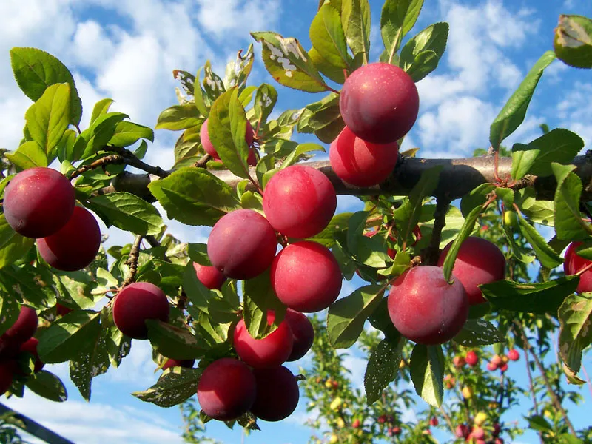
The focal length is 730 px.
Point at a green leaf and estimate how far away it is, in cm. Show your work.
Pixel: (518, 103)
Edges: (491, 145), (550, 51)
Span in the image = √((550 − 491)² + (145 − 51)²) = 111 px
Physical span ≈ 5.5 cm
Depth = focal length × physical span ÷ span in the image = 730 × 5.5 ÷ 111 = 36.2 cm
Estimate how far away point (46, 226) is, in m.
0.392
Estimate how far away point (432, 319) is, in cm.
34.8
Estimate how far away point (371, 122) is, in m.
0.350
